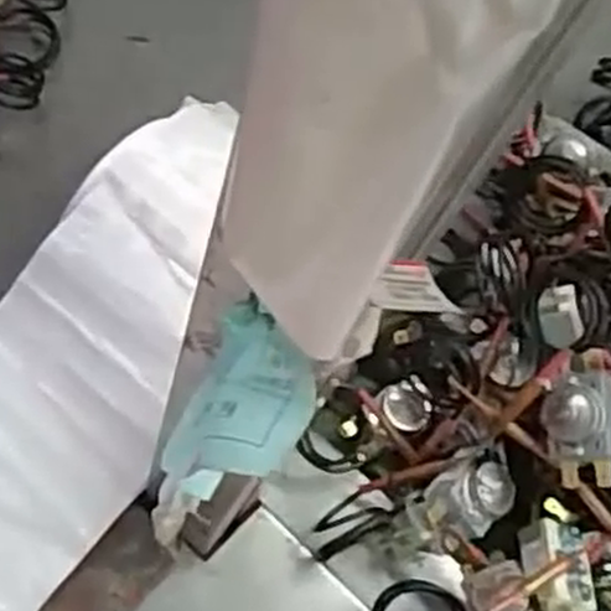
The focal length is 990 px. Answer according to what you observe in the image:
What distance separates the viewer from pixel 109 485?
44.5cm

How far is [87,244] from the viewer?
46.2 cm

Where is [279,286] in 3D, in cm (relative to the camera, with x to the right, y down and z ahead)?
(-0.4, -0.3, 15.3)

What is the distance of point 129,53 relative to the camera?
0.569 meters

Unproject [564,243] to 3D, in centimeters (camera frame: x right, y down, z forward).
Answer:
(13.0, -3.2, 51.9)

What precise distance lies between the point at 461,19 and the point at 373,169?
2.7 centimetres

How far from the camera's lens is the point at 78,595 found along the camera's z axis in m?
0.439

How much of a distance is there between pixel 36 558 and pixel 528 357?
249mm

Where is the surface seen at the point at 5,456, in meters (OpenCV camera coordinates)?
(-0.138, 0.069, 0.446)

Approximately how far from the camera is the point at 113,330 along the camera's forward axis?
45.5cm

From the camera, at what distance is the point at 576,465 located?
45.7 centimetres

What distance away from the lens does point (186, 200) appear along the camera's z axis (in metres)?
0.461

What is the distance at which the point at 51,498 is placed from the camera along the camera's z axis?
1.454ft

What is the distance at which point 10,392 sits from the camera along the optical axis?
1.486 feet

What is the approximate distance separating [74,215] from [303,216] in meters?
0.343
